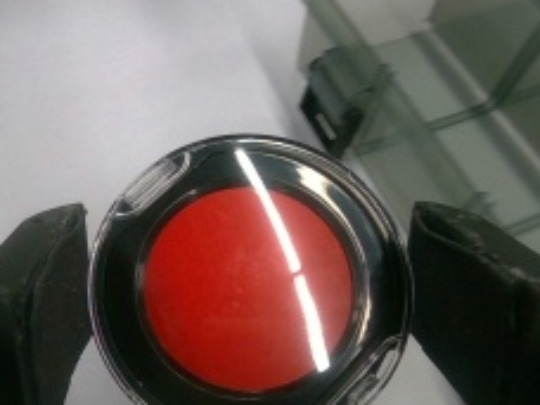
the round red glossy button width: 3.5 centimeters.
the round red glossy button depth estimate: 8.7 centimeters.
